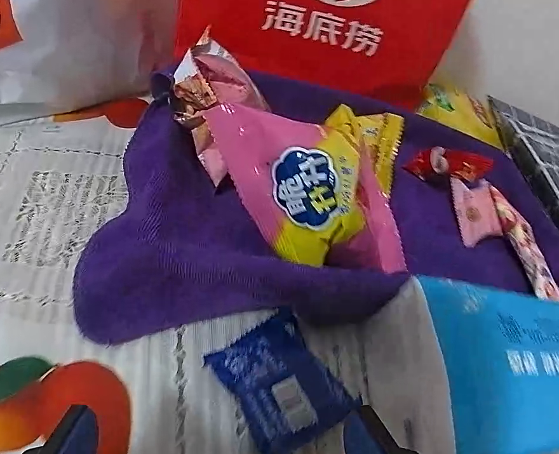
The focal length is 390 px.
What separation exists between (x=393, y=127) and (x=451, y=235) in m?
0.099

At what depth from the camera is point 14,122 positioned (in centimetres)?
25.5

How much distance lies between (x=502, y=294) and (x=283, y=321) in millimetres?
111

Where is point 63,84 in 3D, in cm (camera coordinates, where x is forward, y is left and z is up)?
(25.0, 15.5, 11.7)

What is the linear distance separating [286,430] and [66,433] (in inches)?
3.54

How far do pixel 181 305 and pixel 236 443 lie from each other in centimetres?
6.6

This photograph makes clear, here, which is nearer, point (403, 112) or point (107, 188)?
point (107, 188)

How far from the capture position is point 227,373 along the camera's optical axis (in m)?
0.156

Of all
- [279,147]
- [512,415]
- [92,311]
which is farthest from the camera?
[279,147]

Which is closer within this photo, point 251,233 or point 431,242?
point 251,233

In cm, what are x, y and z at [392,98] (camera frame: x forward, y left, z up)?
(33.7, -10.5, 12.0)

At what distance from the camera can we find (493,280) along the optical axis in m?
0.266

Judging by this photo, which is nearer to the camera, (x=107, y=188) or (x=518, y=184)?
(x=107, y=188)

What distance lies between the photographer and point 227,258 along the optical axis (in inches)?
6.49

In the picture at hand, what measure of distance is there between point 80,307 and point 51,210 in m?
0.083

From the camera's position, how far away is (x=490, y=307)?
159 millimetres

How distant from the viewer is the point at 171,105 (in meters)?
0.226

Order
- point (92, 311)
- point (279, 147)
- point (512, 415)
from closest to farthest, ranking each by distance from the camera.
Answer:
point (512, 415)
point (92, 311)
point (279, 147)

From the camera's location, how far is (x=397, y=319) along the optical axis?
17.2 cm

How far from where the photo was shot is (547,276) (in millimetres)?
261

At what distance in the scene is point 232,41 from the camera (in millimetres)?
292

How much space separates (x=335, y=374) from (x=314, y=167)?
0.099m

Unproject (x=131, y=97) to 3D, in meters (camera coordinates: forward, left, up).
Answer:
(0.309, 0.121, 0.117)
